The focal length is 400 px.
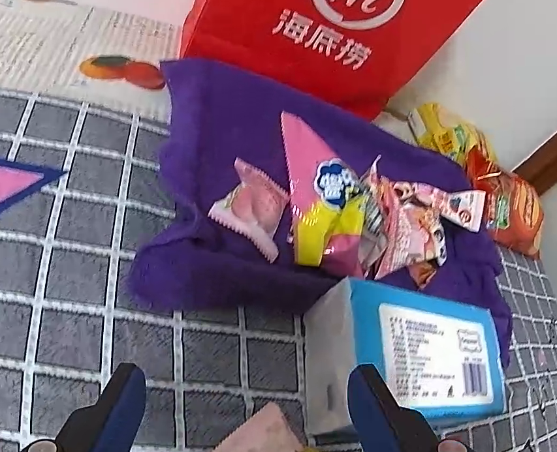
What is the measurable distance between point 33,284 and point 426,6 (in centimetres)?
38.5

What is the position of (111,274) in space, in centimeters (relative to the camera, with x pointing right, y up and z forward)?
(-10.0, -2.8, 22.4)

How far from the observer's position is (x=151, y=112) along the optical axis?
0.320 m

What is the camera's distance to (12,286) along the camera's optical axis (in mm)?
189

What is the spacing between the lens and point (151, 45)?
377mm

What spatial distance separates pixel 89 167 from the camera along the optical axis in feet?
0.839

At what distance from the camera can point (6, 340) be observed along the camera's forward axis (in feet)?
0.563

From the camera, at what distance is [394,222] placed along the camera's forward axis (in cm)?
31.6

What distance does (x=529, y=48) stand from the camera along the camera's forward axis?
48.9 cm

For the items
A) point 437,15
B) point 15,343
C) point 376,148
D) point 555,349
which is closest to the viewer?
point 15,343

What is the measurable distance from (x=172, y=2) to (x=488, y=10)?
0.410 m

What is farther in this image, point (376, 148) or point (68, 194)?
point (376, 148)

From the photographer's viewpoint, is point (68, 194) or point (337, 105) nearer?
point (68, 194)

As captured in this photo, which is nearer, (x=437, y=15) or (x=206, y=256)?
(x=206, y=256)

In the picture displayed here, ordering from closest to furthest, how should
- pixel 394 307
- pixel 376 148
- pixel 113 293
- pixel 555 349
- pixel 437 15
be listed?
pixel 113 293 < pixel 394 307 < pixel 437 15 < pixel 376 148 < pixel 555 349

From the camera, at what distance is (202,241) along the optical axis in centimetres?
22.7

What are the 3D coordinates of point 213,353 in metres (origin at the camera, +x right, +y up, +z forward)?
(-0.039, -0.077, 0.230)

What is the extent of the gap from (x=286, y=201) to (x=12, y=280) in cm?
19.8

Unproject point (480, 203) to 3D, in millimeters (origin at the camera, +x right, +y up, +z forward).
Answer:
(203, 26, 367)

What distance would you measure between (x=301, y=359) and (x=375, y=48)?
0.292 m

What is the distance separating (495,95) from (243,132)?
0.473 meters

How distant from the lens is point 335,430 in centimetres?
21.1

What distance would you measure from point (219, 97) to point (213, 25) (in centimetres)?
7.5
